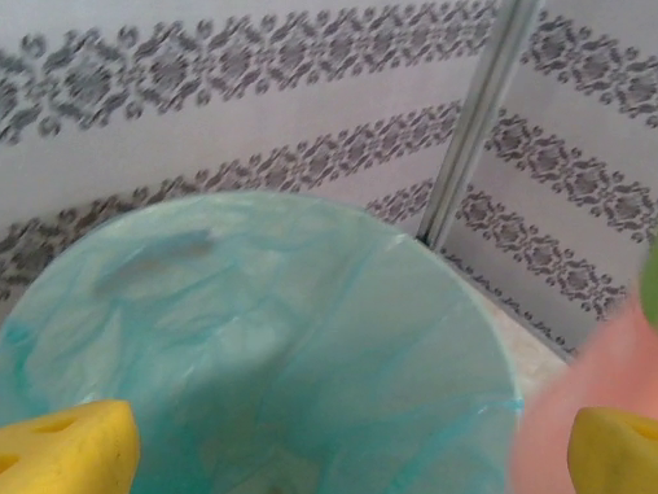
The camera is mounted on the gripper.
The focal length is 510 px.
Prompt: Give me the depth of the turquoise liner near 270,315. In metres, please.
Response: 0.415m

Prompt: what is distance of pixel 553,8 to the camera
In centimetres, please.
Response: 60.8cm

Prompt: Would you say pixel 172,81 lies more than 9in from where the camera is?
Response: Yes

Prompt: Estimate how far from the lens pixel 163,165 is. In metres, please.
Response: 0.437m

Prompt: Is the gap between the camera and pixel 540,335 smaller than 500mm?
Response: No

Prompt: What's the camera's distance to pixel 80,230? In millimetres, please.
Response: 421mm

